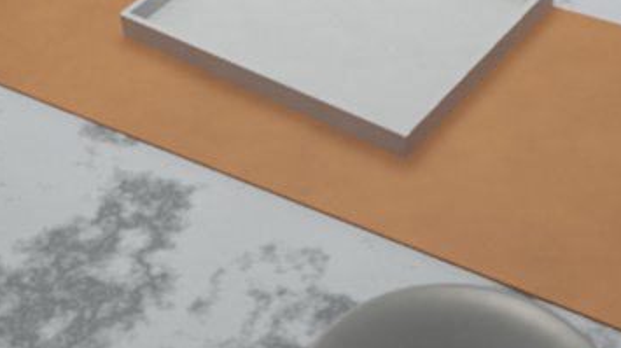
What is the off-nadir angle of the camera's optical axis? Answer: approx. 46°
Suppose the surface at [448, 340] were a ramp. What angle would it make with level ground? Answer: approx. 29°
